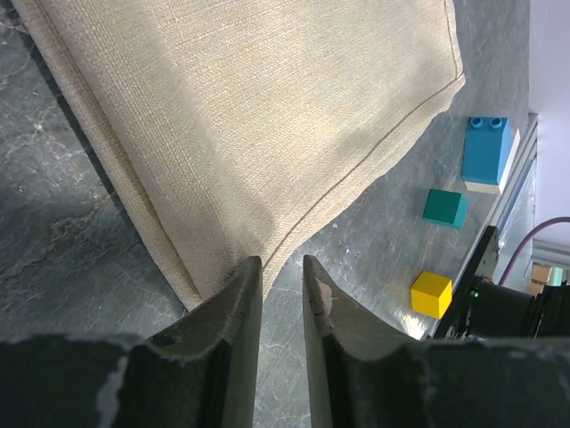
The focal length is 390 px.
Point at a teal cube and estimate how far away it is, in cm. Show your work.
Position in the image: (445, 209)
Edge pixels: (426, 204), (467, 212)
Apparent size = √((467 − 426)² + (212 − 204)²) = 42 px
Real size ≈ 3.3 cm
Distance from the camera = focal length × real size ÷ apparent size = 390 × 3.3 ÷ 42 = 30.6 cm
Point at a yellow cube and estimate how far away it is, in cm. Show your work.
Position in the image: (430, 289)
Edge pixels: (411, 287), (451, 301)
Apparent size = √((451 − 411)² + (301 − 287)²) = 42 px
Real size ≈ 3.5 cm
Distance from the camera = focal length × real size ÷ apparent size = 390 × 3.5 ÷ 42 = 32.5 cm
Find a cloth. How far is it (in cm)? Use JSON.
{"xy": [252, 102], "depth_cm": 15.5}
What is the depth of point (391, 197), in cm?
26.8
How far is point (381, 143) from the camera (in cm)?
23.0
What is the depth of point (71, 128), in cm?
11.1
